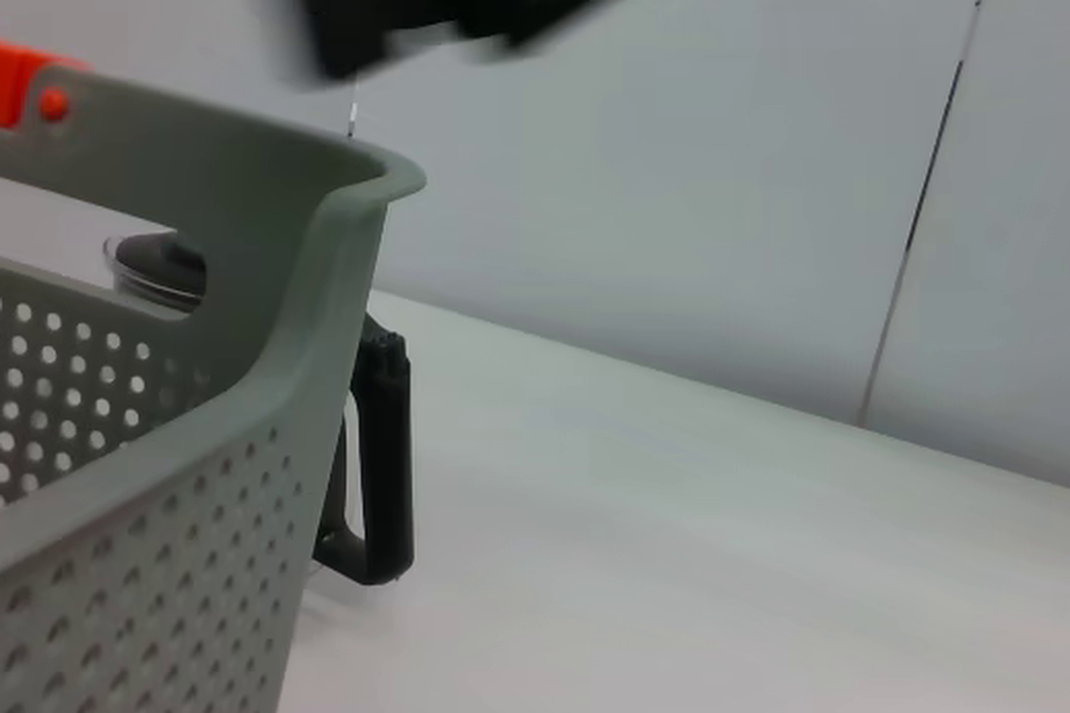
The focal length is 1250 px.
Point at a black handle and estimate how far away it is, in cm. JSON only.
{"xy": [372, 561], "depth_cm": 43.9}
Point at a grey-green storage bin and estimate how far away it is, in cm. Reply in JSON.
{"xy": [132, 454], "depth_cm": 20.8}
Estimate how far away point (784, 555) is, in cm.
58.7
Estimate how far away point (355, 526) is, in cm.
47.2
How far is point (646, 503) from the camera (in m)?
0.609
